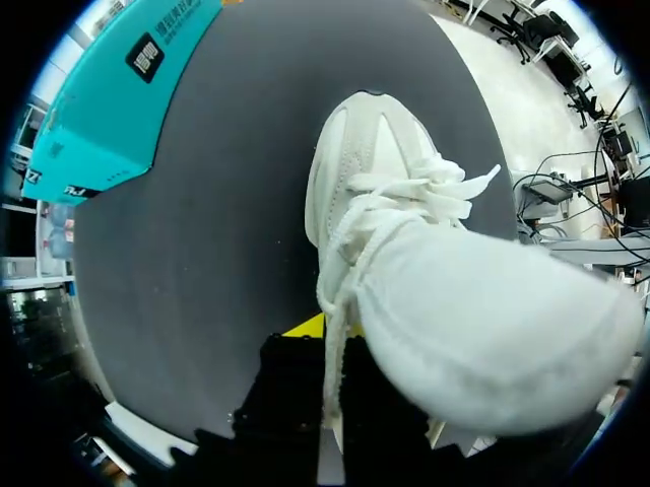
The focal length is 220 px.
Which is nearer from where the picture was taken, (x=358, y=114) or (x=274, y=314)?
(x=358, y=114)

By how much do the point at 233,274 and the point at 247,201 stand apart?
2.52 inches

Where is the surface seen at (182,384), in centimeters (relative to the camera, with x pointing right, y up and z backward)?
(-17.9, -17.7, -16.0)

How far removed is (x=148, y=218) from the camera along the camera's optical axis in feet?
0.552

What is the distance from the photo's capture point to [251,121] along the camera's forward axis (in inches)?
6.88

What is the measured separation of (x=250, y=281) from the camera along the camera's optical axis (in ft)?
0.552

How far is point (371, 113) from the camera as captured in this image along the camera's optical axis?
4.69 inches

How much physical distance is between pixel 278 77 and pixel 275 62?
31mm

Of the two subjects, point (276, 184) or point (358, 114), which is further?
point (276, 184)

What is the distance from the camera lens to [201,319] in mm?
165

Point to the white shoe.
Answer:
(488,305)

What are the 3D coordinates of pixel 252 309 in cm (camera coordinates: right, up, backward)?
(-6.9, -6.3, -16.7)

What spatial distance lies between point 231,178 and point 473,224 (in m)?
0.232

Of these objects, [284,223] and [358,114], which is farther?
[284,223]

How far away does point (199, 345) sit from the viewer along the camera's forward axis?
0.164m

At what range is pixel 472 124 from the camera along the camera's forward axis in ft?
0.597

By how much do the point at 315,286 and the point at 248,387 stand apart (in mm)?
132

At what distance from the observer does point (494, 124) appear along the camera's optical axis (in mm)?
184
